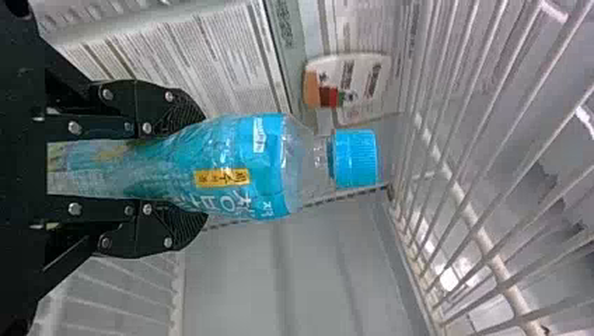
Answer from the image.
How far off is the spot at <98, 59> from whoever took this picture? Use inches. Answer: Its depth is about 7.8 inches.
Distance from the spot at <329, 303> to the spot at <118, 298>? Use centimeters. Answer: 21.9 centimeters
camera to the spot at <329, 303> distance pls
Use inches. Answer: Approximately 14.0 inches.
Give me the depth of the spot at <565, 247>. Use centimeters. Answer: About 12.1 centimeters from the camera.
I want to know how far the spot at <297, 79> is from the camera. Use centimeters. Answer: I'd say 23.7 centimeters.
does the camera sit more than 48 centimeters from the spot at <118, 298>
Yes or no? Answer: No
